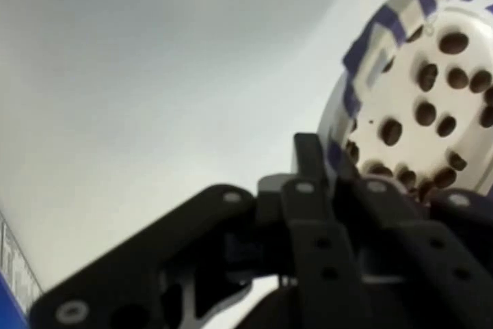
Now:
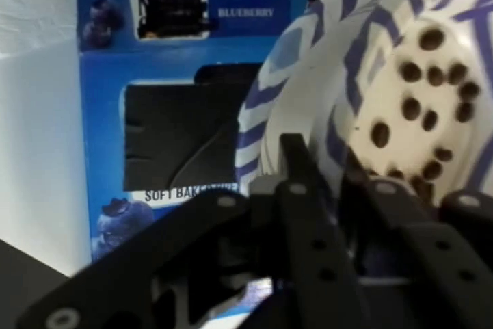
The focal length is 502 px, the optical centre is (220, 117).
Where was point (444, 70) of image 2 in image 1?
moved
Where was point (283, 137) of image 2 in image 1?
moved
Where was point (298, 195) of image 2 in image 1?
on the gripper
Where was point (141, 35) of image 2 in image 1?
out of view
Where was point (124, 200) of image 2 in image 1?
out of view
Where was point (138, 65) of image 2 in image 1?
out of view
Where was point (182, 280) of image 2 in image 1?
on the gripper
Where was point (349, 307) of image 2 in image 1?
on the gripper
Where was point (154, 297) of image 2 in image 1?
on the gripper
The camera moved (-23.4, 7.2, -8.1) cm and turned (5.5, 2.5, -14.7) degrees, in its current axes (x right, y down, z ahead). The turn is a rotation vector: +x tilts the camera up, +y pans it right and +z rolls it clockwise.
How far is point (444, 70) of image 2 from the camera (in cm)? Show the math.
Same point in image 1: it moved, so can't triangulate
Depth by eye ≈ 20.1 cm
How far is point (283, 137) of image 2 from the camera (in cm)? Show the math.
Same point in image 1: it moved, so can't triangulate
Depth by eye ≈ 16.3 cm
